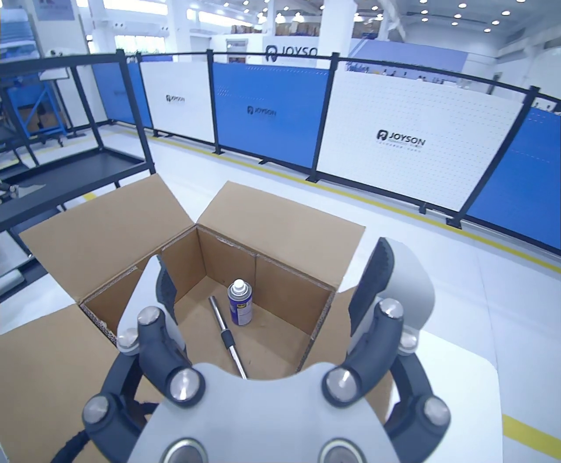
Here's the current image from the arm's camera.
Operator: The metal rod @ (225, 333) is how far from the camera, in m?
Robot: 0.390
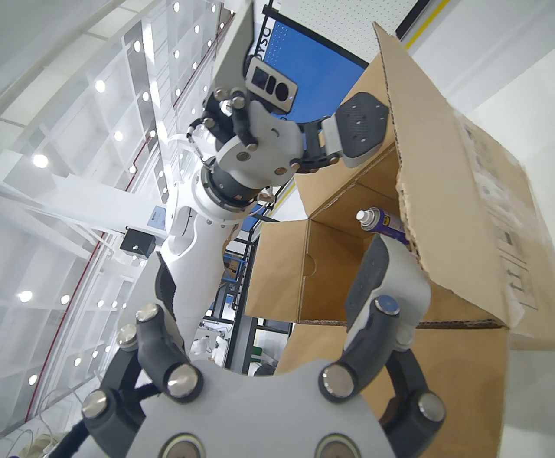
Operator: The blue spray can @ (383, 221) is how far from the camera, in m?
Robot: 0.346
